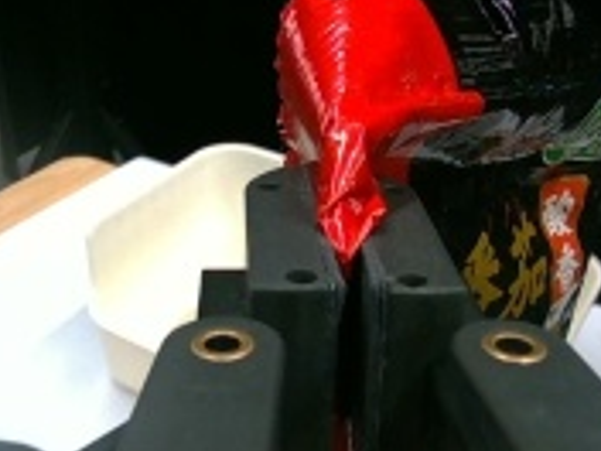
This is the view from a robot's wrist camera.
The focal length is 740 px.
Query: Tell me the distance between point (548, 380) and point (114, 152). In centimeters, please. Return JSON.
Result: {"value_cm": 159.2}
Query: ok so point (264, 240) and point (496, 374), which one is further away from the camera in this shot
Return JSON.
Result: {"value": "point (264, 240)"}
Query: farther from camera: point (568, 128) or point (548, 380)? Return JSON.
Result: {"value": "point (568, 128)"}
